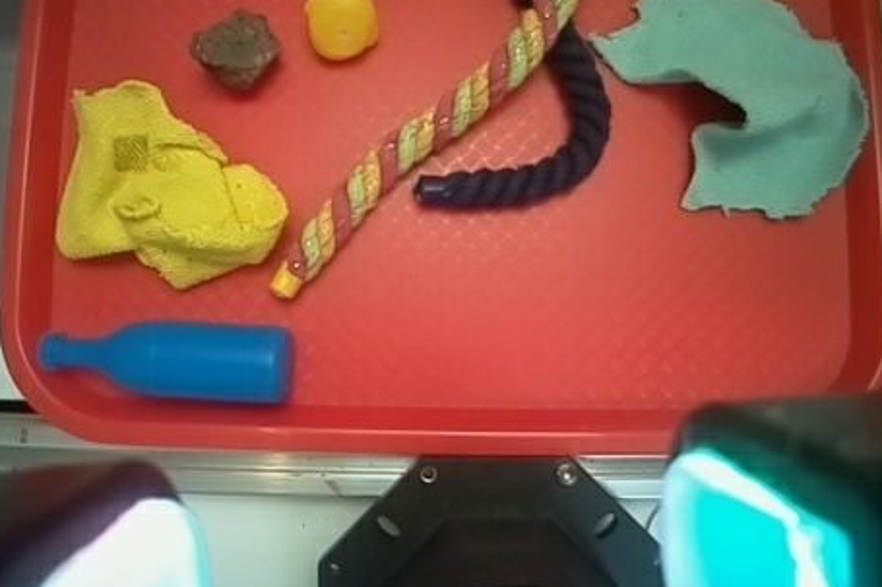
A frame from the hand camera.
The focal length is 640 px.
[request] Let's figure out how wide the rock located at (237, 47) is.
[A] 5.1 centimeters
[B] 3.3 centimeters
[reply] [B]
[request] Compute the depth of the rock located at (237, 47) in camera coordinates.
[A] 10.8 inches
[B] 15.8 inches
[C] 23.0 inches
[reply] [A]
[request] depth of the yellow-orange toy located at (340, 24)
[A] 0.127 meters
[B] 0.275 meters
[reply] [B]
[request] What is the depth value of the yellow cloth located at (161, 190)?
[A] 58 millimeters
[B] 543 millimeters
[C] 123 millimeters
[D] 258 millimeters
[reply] [D]
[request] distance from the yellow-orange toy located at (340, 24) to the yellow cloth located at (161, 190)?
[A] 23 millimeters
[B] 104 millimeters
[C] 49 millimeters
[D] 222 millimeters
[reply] [B]
